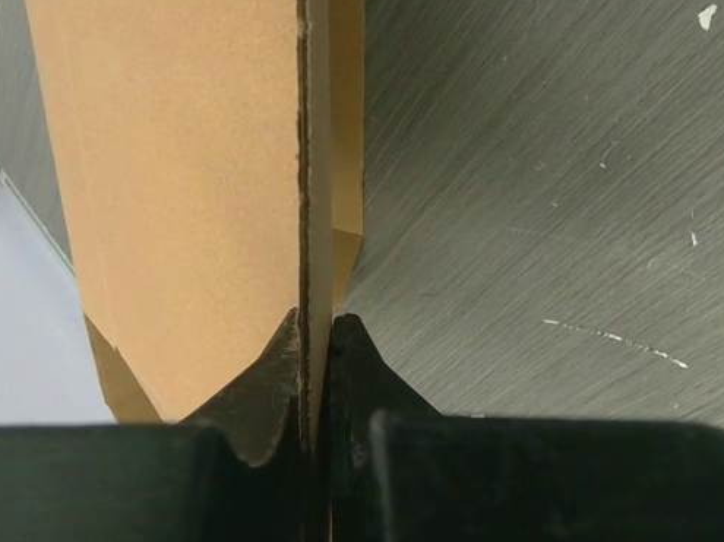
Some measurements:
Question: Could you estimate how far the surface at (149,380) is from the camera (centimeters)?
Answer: About 29.6 cm.

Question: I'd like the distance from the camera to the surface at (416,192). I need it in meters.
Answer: About 0.411 m.

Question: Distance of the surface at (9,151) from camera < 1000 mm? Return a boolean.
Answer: True

